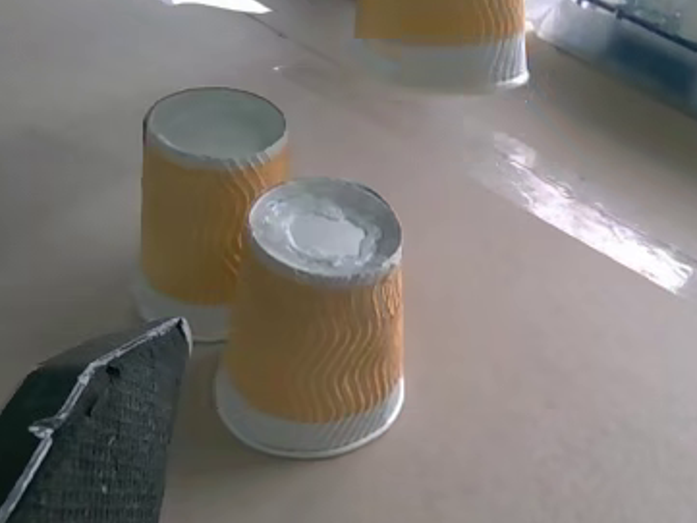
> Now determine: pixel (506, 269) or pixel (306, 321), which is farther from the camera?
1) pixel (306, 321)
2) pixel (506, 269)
2) pixel (506, 269)
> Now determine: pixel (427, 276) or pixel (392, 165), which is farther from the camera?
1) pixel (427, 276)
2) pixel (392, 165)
2) pixel (392, 165)
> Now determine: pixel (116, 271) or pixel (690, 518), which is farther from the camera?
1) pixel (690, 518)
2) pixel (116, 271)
2) pixel (116, 271)
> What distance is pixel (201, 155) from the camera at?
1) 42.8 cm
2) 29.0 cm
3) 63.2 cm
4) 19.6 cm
2) 29.0 cm
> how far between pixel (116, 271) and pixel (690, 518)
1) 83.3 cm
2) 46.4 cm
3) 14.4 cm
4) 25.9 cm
4) 25.9 cm
